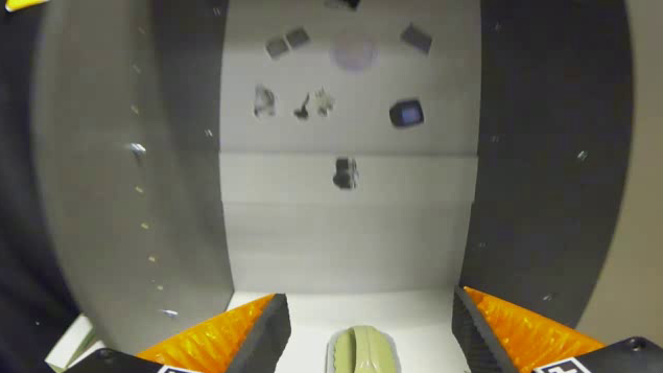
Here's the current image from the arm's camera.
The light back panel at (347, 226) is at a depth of 44.6 centimetres.
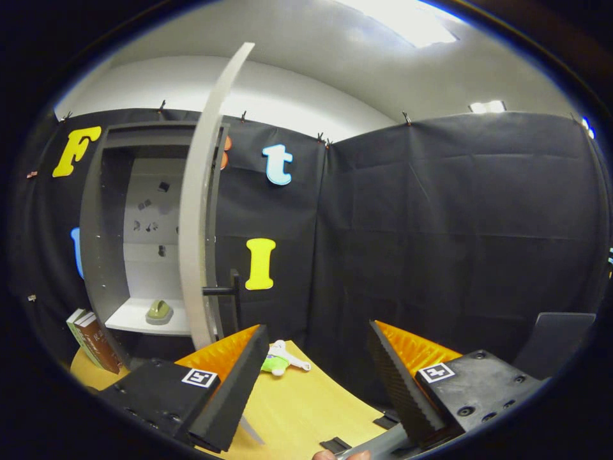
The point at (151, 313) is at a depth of 44.7 centimetres.
